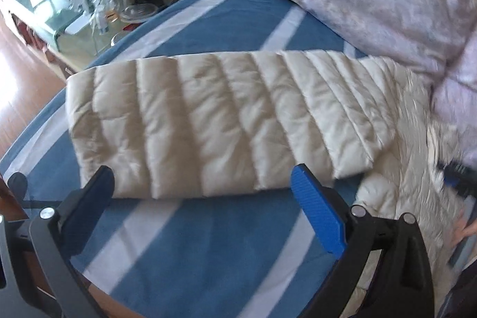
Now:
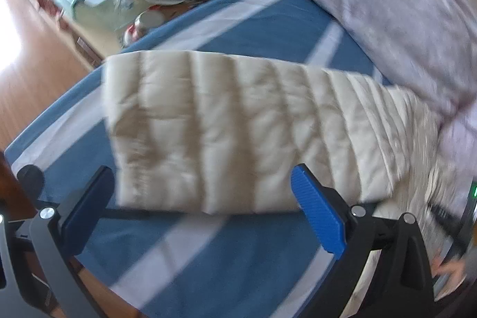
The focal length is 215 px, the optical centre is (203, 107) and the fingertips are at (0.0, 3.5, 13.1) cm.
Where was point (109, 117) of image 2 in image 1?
[69, 123]
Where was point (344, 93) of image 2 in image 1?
[301, 70]
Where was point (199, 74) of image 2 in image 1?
[141, 77]
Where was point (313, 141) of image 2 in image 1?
[264, 122]
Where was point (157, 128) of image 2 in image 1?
[106, 127]
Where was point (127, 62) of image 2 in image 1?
[83, 78]
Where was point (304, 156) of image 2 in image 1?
[254, 138]
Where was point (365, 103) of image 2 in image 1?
[328, 77]
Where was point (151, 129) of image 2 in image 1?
[101, 128]
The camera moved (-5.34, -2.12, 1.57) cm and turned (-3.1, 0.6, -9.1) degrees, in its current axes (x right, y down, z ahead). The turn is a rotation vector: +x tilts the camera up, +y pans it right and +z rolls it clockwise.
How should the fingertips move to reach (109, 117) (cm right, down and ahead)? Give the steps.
In image 1: (69, 123)
Lens distortion: too large to triangulate
Estimated depth ≈ 15.1 cm
Right of the camera ≈ -7.2 cm
Down from the camera ≈ 0.7 cm
Offset = (right, down, depth) - fingertips = (-7.2, 0.7, 15.1) - (0.0, 3.5, 13.1) = (-7.2, -2.8, 2.0) cm
Is that point where the fingertips would close? no
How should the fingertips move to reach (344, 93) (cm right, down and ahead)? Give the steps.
In image 1: (301, 70)
Lens distortion: too large to triangulate
Estimated depth ≈ 23.1 cm
Right of the camera ≈ 18.0 cm
Down from the camera ≈ -1.8 cm
Offset = (right, down, depth) - fingertips = (18.0, -1.8, 23.1) - (0.0, 3.5, 13.1) = (18.0, -5.3, 10.0) cm
Is that point where the fingertips would close? no
